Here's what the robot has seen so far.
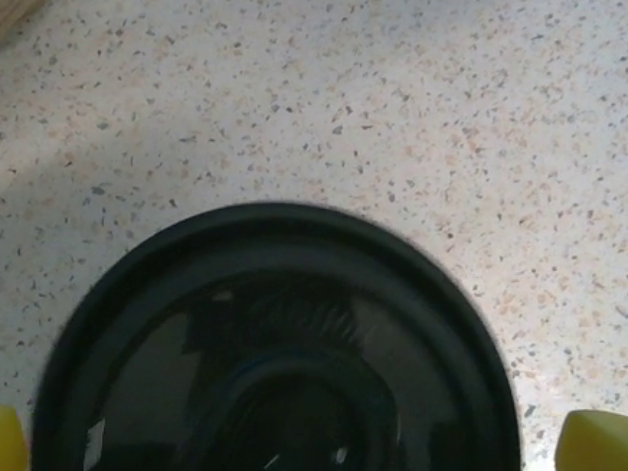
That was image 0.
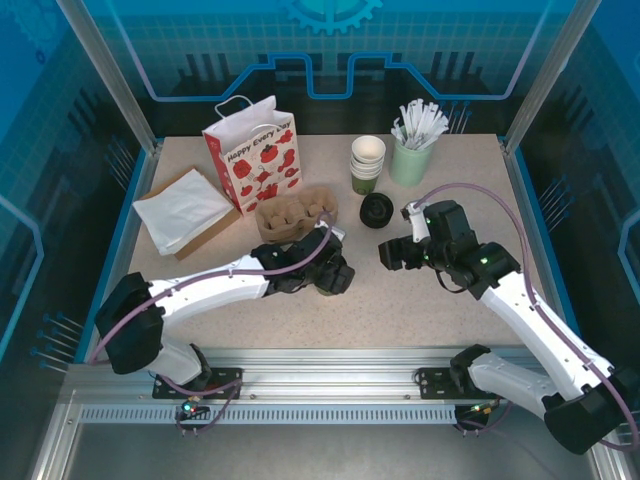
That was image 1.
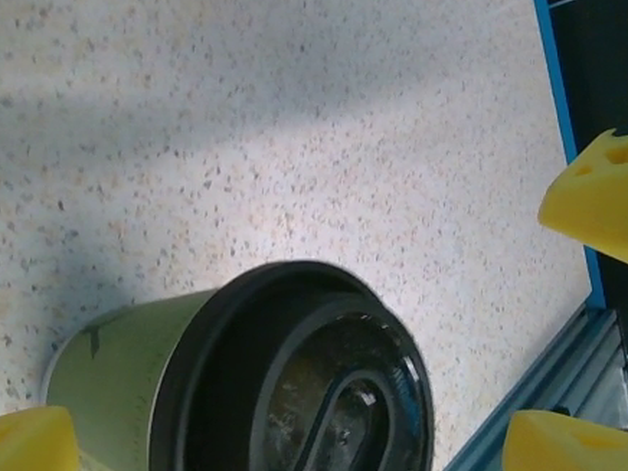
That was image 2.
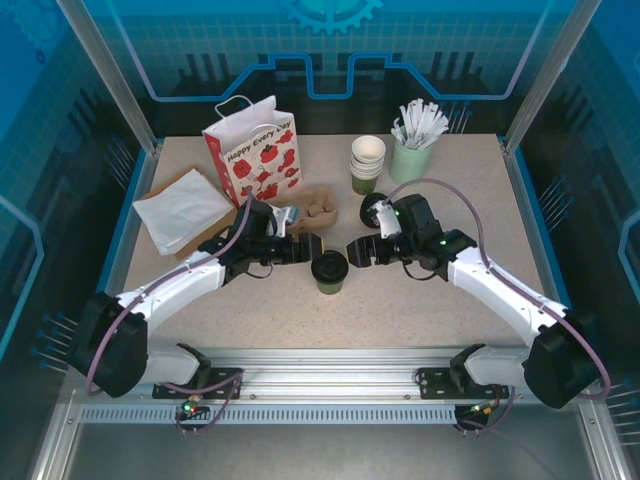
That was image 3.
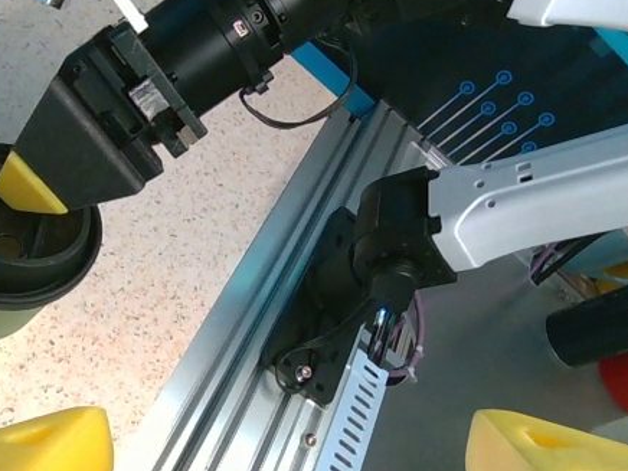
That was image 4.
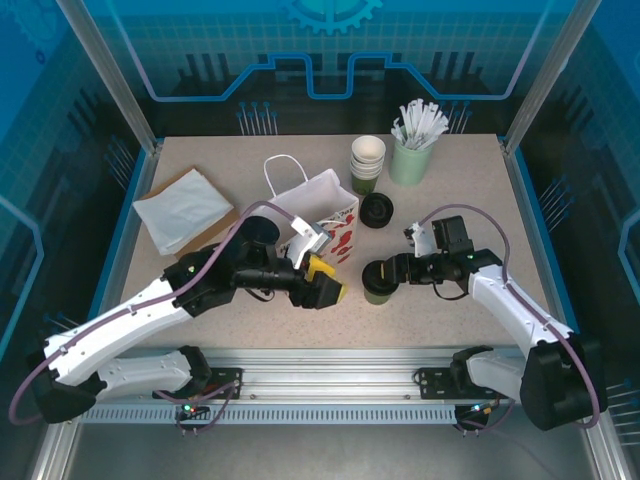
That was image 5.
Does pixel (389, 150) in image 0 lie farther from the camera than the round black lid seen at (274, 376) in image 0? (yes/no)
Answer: Yes.
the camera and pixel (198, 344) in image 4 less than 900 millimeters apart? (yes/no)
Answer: Yes.
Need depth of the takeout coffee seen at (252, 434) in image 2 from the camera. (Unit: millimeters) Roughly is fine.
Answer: 113 millimeters.
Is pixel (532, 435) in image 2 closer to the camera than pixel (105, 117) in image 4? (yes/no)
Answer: Yes.
